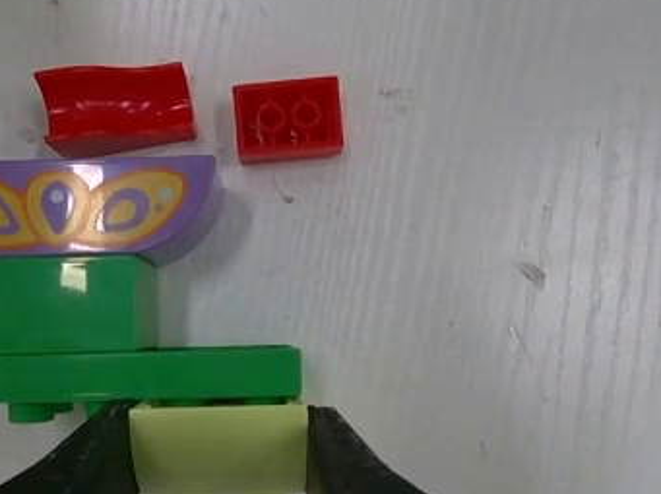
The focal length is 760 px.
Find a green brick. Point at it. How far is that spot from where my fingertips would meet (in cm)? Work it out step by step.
Where the fingertips would meet: pixel (219, 421), depth ≈ 14.9 cm
Green brick: pixel (39, 303), depth ≈ 14.8 cm
Forward = object depth - fingertip depth = 14.8 - 14.9 = -0.1 cm
Right of the fingertips ≈ -3.5 cm
Down from the fingertips ≈ -2.3 cm
Total distance = √(forward² + right² + down²) = √((-0.1)² + (-3.5)² + (-2.3)²) = 4.2 cm
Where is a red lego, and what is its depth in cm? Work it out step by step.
Pixel: (289, 119)
Edges: (237, 125), (339, 115)
Size in the image = √((339 - 237)² + (125 - 115)²) = 102 px
True size ≈ 2.3 cm
Distance from the camera = focal length · true size / size in the image = 760 · 2.3 / 102 = 17.1 cm
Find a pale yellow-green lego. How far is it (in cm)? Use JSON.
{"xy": [194, 454], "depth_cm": 13.6}
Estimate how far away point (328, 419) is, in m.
0.133
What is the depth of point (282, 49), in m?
0.180
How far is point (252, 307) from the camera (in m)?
0.180
